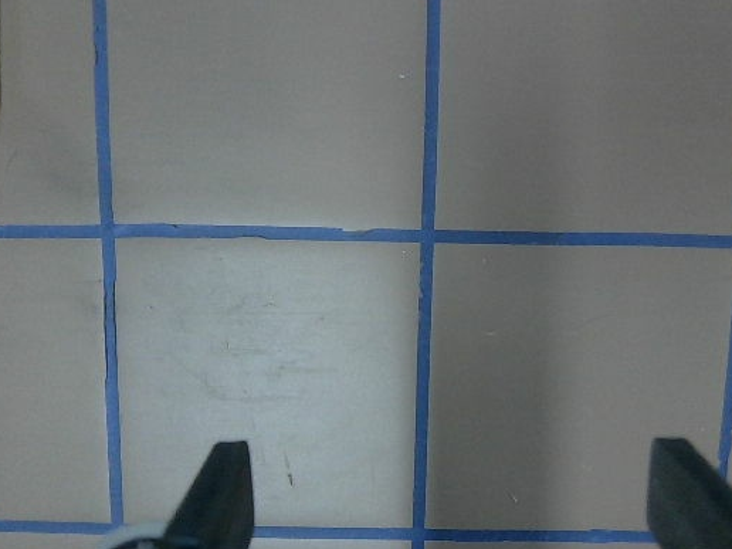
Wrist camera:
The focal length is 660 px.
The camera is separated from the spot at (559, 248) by 49.7 centimeters.
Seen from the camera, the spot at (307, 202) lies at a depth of 50.3 centimeters.
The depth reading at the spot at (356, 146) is 49.6 centimeters.
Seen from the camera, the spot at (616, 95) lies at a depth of 48.2 centimeters.
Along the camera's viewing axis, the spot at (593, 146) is 48.7 centimeters out.
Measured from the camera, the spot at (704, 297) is 49.5 centimeters away.
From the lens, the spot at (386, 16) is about 48.5 centimeters away.
